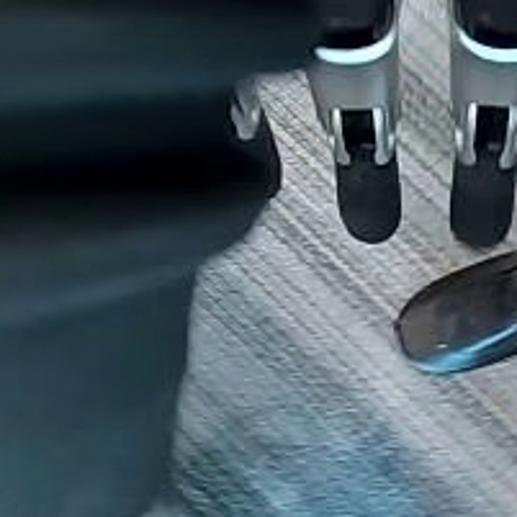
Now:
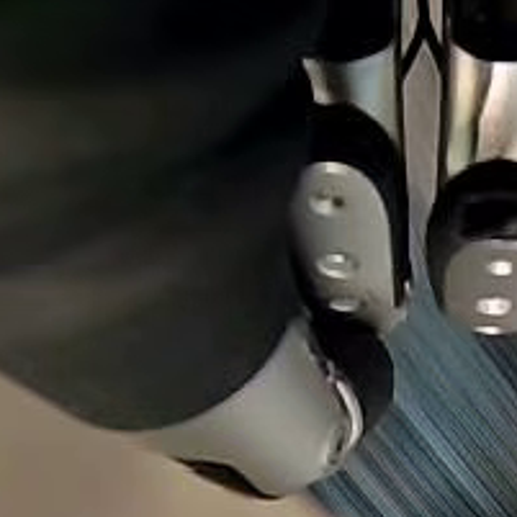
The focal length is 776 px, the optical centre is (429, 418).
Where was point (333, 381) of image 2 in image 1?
on the gripper
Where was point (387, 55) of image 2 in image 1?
on the gripper
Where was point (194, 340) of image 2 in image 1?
on the gripper
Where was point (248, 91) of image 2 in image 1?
on the gripper
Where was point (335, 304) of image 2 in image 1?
on the gripper
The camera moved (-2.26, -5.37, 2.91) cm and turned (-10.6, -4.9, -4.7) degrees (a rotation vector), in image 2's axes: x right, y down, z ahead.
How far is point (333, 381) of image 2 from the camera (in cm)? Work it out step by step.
Same point in image 1: it moves with the camera, so can't triangulate
Estimated depth ~ 9.9 cm
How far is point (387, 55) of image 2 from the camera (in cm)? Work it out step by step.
Same point in image 1: it moves with the camera, so can't triangulate
Estimated depth ~ 9.7 cm
